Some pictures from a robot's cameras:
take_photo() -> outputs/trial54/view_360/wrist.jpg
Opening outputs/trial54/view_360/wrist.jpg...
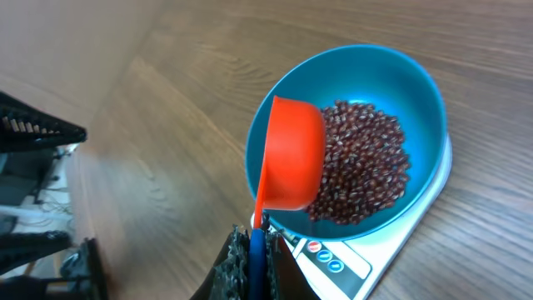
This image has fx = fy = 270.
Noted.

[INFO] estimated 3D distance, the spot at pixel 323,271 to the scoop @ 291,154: 18 centimetres
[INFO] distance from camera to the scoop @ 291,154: 13 centimetres
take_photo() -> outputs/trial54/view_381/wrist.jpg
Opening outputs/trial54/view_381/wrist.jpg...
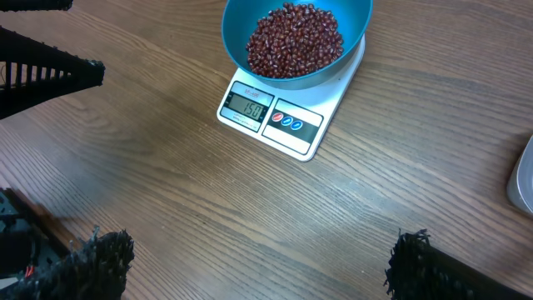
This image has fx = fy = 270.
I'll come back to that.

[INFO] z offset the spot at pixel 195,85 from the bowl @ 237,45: 10 centimetres
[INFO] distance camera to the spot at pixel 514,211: 28 centimetres
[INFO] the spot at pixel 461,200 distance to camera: 30 centimetres
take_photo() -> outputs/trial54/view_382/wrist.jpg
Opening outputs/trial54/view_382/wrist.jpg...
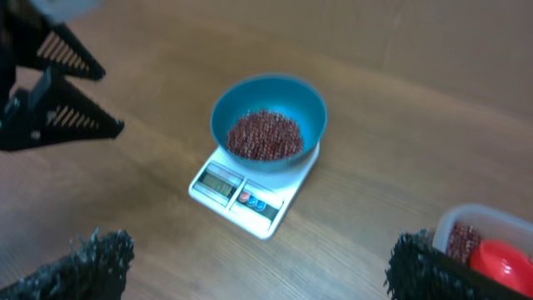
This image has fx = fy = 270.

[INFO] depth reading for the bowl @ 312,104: 42 centimetres
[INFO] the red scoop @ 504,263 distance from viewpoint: 30 centimetres
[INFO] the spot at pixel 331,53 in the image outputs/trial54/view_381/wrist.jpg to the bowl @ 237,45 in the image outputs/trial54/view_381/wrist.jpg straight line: 12 centimetres
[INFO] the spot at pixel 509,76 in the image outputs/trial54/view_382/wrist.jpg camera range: 46 centimetres
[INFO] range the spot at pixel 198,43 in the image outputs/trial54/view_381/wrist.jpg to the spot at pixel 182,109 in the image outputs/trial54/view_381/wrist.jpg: 12 centimetres
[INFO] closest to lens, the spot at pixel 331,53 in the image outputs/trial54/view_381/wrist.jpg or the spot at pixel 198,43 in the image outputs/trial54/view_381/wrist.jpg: the spot at pixel 331,53 in the image outputs/trial54/view_381/wrist.jpg
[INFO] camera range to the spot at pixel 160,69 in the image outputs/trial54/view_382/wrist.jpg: 64 centimetres
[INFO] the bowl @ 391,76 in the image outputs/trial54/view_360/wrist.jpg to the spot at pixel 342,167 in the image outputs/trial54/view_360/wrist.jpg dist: 9 centimetres
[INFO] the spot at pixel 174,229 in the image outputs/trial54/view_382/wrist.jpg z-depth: 41 centimetres
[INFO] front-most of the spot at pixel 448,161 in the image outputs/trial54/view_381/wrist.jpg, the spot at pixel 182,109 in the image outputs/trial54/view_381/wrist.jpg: the spot at pixel 448,161 in the image outputs/trial54/view_381/wrist.jpg
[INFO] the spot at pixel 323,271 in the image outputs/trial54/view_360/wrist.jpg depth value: 27 centimetres
